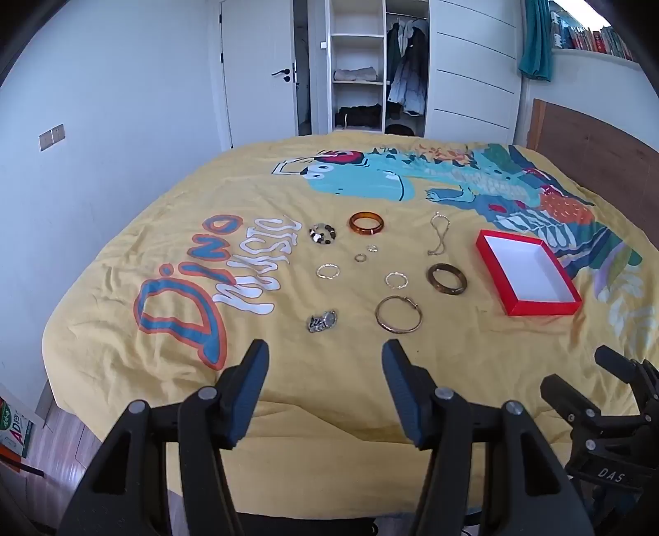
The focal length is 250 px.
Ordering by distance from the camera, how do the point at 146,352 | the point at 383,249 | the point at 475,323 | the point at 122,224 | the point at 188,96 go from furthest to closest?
the point at 188,96, the point at 122,224, the point at 383,249, the point at 475,323, the point at 146,352

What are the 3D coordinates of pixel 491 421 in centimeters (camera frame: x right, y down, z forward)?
(5.5, 4.8, 6.1)

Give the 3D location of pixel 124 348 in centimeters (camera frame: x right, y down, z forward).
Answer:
(-32.3, 11.3, 29.7)

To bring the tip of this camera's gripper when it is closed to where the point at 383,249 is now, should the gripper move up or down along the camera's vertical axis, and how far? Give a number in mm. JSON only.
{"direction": "up", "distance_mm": 90}

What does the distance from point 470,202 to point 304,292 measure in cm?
56.6

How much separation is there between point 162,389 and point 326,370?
212 millimetres

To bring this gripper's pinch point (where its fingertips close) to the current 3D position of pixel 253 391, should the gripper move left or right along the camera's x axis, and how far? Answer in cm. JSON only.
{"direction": "left", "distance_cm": 2.8}

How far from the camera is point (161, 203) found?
71.6 centimetres

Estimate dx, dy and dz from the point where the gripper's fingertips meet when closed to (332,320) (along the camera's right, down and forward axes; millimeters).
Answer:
(9, 24, 220)

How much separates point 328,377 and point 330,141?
1147 millimetres

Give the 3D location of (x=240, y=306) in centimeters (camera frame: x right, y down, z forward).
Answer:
(-12.8, 4.2, 36.2)

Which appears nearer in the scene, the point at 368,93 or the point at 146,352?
the point at 146,352

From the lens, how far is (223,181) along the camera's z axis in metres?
0.770

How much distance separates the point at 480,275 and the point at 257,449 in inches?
17.87

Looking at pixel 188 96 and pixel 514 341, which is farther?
pixel 188 96

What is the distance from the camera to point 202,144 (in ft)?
6.118

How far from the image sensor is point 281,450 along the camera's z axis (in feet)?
0.658

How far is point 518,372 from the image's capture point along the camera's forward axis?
0.872 feet

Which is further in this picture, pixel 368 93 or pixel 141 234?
pixel 368 93

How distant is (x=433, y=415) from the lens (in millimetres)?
68

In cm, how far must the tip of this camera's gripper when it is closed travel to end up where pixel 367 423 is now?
17.2

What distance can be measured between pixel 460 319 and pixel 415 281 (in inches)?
4.07

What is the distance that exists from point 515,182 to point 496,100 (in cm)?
100.6

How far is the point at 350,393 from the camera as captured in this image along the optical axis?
0.268m

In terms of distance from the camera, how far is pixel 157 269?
44.1cm

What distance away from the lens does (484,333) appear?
0.324 metres

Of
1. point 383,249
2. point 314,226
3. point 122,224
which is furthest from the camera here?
point 122,224
